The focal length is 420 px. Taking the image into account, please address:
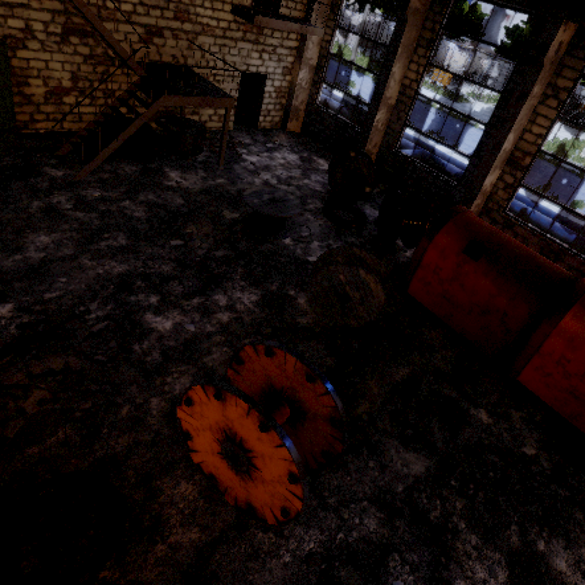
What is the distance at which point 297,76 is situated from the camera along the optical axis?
1614 cm

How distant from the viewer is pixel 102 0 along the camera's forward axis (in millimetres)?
11202

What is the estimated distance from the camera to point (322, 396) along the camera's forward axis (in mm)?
5341

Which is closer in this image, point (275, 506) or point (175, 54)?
point (275, 506)

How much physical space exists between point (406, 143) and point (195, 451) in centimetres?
1594

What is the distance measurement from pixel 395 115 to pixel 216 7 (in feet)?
22.5

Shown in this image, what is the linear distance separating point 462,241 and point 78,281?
25.6 feet

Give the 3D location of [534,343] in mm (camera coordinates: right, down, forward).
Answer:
(4749, 973, 8093)

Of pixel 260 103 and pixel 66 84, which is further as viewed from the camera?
pixel 260 103

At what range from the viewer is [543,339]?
7934 mm

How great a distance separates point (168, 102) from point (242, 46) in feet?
17.0

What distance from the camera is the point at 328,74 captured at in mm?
31883

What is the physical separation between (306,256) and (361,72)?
32.4 m

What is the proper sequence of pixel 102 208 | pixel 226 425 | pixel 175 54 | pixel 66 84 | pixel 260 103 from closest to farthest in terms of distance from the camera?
pixel 226 425, pixel 102 208, pixel 66 84, pixel 175 54, pixel 260 103

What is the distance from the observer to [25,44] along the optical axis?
35.8 ft

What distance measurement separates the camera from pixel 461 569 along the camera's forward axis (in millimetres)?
5901

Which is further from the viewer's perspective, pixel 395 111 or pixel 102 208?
pixel 395 111

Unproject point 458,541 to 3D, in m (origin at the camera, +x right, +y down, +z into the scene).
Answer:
(2.35, 3.45, 6.16)

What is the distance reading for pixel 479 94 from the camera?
134ft

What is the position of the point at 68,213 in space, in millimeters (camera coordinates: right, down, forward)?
(-4988, -1821, 9781)

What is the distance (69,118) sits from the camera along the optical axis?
12.7 meters

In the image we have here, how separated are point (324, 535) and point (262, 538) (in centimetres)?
80

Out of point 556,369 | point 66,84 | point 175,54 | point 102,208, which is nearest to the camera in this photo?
point 556,369
